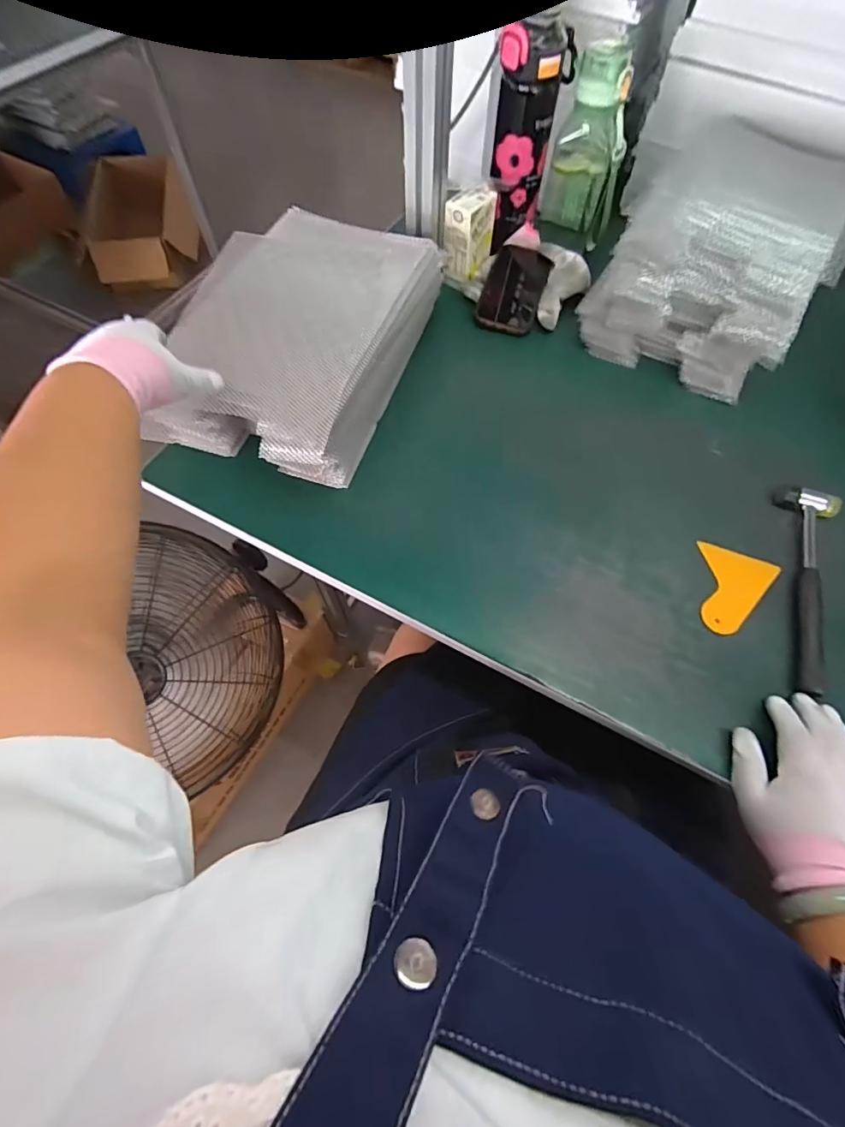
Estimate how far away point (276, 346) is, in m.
0.533
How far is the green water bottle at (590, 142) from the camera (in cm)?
64.4
